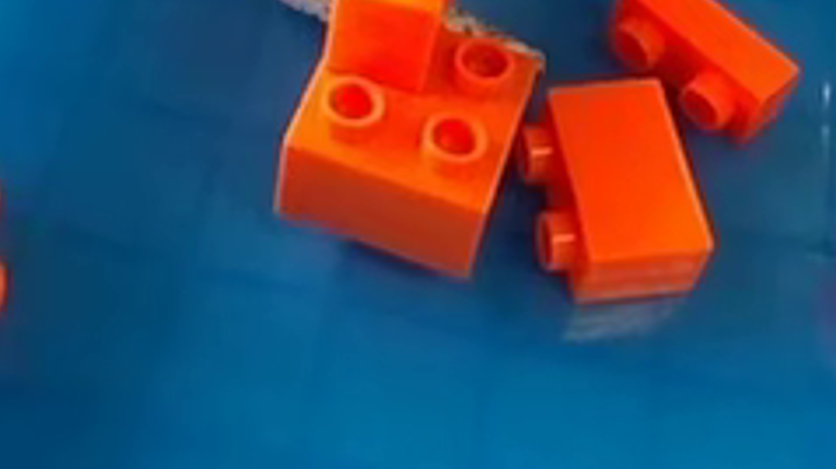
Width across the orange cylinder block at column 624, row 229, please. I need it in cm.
roughly 2.0 centimetres
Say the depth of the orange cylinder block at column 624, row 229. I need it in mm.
roughly 196 millimetres
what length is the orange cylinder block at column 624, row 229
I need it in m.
roughly 0.032 metres
